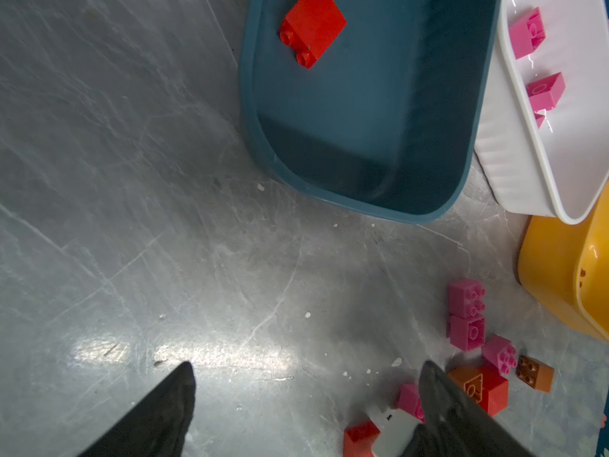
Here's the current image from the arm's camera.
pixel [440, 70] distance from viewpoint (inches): 8.1
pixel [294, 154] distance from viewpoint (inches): 7.5
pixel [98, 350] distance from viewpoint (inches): 6.1
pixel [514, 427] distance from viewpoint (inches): 2.4
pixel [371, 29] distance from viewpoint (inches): 8.3
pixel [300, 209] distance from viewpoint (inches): 7.9
